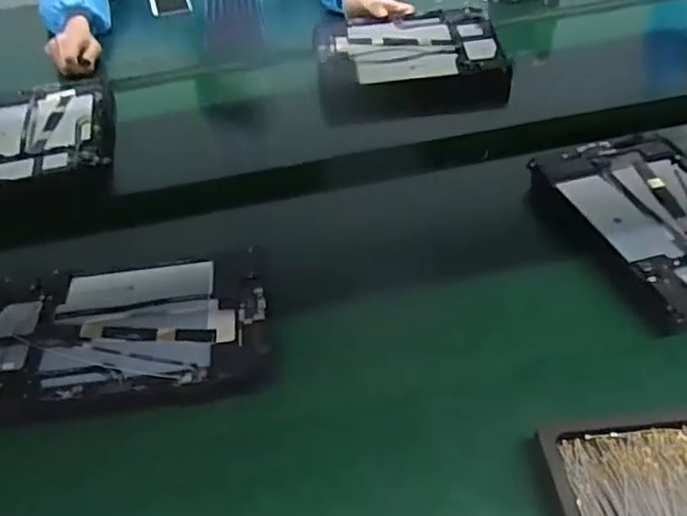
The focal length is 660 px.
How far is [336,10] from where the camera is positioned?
3.444ft

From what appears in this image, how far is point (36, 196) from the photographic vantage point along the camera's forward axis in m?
0.740

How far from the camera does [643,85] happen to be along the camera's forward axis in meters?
1.866

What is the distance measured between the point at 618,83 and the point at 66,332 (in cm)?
174.3

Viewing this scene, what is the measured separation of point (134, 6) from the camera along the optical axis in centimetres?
113.3

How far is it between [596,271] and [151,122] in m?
1.245

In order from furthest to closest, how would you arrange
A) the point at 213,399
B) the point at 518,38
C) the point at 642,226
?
the point at 518,38, the point at 642,226, the point at 213,399

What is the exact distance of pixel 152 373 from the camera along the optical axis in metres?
0.496

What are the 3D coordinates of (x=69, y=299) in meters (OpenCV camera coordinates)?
(-0.240, 0.036, 0.569)

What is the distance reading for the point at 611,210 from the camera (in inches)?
24.69

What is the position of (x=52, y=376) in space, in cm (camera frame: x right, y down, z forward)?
(-22.4, 9.1, 49.5)

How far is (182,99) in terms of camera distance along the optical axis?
63.40 inches

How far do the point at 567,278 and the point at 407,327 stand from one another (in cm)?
15.1

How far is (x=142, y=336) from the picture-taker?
1.730 ft

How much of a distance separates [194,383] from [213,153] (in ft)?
4.057

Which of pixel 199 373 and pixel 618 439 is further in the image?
pixel 199 373

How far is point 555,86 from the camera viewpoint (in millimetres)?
1858

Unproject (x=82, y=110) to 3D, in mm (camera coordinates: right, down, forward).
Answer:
(-333, -187, 837)

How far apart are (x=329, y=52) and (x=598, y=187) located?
1.321ft

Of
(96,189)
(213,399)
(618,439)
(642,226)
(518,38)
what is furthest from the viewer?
(518,38)

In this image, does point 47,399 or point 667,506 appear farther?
point 47,399

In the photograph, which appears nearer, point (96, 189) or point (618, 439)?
point (618, 439)

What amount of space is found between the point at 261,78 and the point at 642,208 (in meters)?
0.953
